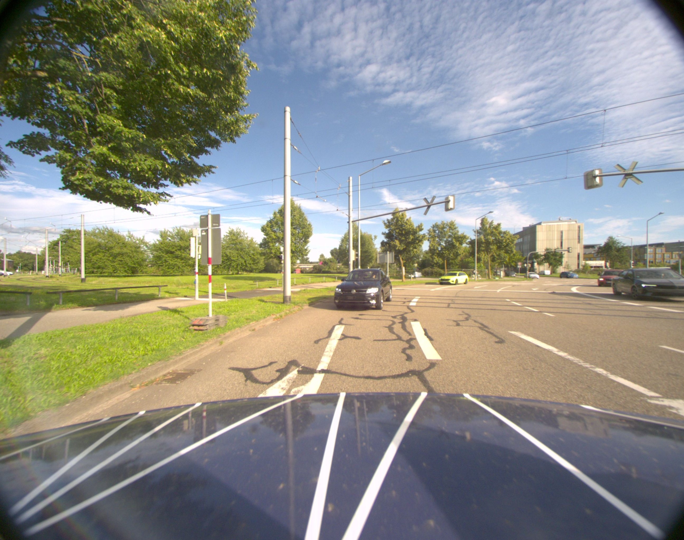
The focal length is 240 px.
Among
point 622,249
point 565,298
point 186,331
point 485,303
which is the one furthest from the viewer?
point 622,249

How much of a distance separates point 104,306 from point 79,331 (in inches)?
216

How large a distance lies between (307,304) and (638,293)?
15415 millimetres

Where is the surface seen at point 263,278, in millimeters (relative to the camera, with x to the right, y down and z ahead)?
(-11550, 777, 34582)

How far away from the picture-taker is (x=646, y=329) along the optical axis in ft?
20.7

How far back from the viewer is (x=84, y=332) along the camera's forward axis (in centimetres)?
647

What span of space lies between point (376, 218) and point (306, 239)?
39.8ft

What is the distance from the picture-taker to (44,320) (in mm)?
7991

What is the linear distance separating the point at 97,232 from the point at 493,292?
5610cm

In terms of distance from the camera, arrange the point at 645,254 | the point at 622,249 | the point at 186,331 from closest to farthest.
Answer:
the point at 186,331 → the point at 645,254 → the point at 622,249

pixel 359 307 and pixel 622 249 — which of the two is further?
pixel 622 249

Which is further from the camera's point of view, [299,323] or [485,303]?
[485,303]

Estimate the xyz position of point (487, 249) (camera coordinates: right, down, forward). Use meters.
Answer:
(25.26, -4.10, 42.23)

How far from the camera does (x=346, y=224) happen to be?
17.4 meters

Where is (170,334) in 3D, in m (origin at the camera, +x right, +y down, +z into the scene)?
(-4.31, 1.55, 5.98)

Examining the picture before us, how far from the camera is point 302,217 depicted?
26.9m

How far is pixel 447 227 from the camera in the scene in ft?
119

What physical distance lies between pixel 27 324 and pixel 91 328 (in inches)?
92.8

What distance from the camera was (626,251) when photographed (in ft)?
199

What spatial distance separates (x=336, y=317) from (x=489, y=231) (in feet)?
127

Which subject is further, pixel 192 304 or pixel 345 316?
pixel 192 304

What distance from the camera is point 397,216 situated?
28.8 m

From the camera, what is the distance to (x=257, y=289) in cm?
2091
